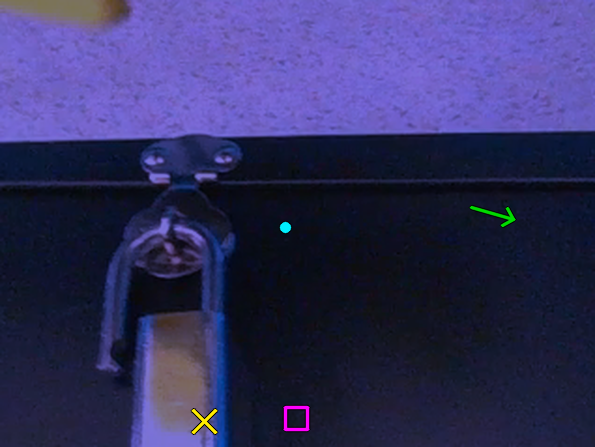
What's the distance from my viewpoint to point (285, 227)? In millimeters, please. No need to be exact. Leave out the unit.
153
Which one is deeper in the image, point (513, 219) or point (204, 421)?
point (513, 219)
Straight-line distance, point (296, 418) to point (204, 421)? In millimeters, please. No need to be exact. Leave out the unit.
24
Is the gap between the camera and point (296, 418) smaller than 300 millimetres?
Yes.
